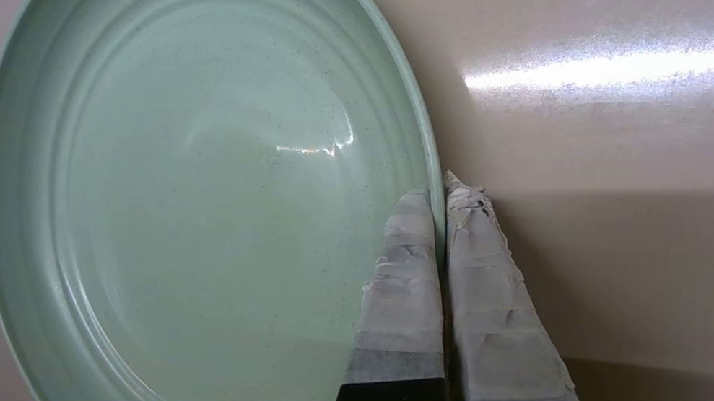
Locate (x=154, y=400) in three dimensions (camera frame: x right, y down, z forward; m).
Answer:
(-0.085, 0.084, 0.199)

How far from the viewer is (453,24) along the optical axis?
0.161 meters

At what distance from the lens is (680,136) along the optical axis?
128 millimetres

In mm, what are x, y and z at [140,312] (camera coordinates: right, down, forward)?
(-91, 48, 202)

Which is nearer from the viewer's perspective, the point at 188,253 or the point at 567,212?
the point at 567,212

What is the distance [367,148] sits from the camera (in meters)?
0.158

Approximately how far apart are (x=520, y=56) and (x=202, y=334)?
16.1 cm

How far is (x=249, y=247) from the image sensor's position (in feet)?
0.600

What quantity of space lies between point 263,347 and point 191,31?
0.124 m

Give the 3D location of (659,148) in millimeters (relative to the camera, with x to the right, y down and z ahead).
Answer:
(91, -16, 131)

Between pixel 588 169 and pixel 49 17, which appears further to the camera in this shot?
pixel 49 17

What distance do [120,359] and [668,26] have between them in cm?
23.7

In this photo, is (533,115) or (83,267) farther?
(83,267)

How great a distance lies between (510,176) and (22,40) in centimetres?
19.5

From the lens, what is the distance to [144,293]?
0.659 feet

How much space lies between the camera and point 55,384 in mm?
200

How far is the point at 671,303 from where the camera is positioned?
0.433ft

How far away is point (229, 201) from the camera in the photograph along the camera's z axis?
18.4cm

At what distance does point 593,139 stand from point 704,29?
0.041 m

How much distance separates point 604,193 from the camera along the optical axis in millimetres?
140

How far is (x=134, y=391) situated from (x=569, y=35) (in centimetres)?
21.7
